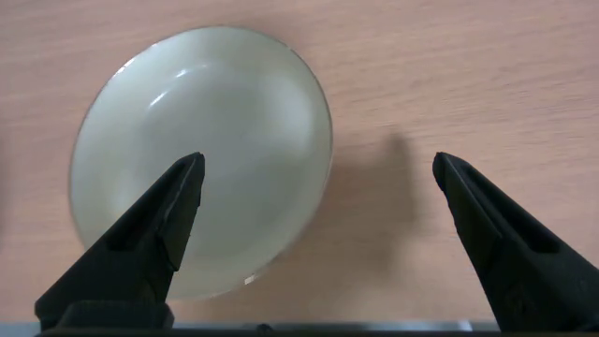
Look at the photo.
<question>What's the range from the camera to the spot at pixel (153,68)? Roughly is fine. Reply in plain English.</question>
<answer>Maybe 20 cm.</answer>
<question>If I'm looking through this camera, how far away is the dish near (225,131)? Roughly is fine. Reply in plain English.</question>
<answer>Roughly 20 cm from the viewpoint.</answer>
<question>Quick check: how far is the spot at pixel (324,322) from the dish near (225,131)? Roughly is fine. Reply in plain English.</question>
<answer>Roughly 13 cm.</answer>
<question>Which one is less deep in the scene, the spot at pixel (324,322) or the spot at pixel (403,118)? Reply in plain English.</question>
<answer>The spot at pixel (324,322), I think.</answer>
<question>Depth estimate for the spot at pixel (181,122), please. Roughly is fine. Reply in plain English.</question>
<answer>Depth: 20 cm.</answer>
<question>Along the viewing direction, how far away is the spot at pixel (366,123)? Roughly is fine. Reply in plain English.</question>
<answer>That's 20 cm.</answer>
